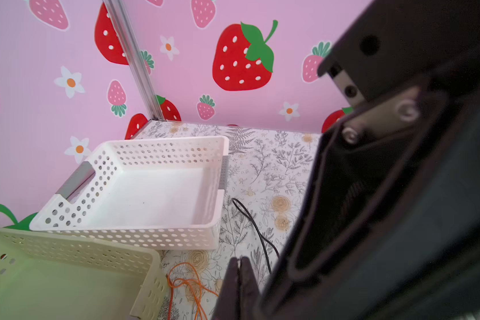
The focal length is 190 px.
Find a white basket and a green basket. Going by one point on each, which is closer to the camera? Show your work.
White basket: pixel (150, 200), depth ≈ 41.4 cm
Green basket: pixel (45, 276), depth ≈ 31.3 cm
Comparison: 31.3 < 41.4
Answer: green basket
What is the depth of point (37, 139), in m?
0.401
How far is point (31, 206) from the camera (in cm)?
40.0
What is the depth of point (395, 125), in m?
0.065
